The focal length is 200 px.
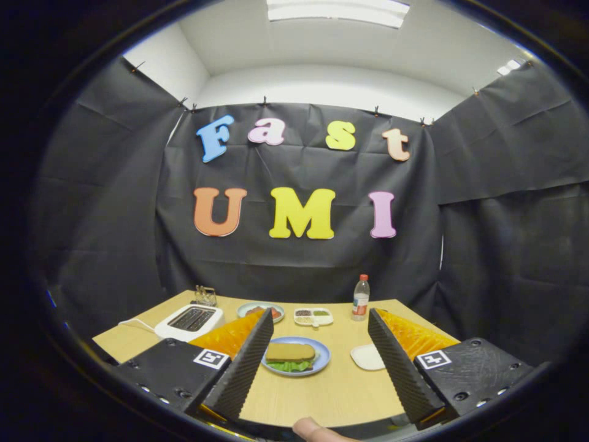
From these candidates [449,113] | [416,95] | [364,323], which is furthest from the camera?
[416,95]

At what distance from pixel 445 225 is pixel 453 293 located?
496 millimetres

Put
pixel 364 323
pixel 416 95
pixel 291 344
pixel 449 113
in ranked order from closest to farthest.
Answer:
pixel 291 344
pixel 364 323
pixel 449 113
pixel 416 95

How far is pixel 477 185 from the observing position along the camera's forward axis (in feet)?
2.328

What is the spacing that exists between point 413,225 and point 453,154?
618 millimetres

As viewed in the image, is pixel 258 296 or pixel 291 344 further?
pixel 258 296

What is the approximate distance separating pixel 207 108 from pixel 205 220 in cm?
96.5

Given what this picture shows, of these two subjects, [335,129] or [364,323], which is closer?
[364,323]

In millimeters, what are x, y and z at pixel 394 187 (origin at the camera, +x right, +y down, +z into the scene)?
(600, -241, 1083)

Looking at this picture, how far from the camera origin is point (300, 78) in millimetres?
1177

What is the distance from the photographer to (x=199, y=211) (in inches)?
42.22

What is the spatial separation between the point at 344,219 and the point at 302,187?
31.6 centimetres

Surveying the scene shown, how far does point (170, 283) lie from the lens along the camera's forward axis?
98.8cm

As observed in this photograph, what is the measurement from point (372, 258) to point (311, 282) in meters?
0.388

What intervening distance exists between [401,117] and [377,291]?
56.32 inches

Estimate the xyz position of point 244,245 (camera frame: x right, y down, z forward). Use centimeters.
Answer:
(-28.2, 15.5, 107.3)

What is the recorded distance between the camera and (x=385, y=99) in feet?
3.720

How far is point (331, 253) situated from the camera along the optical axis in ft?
3.521

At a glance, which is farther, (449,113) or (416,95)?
(416,95)

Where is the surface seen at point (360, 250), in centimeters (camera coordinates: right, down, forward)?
(36.9, 19.4, 106.2)

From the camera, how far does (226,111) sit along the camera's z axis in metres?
1.137

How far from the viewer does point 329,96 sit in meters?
1.152

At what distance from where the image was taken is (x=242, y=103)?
1.151m
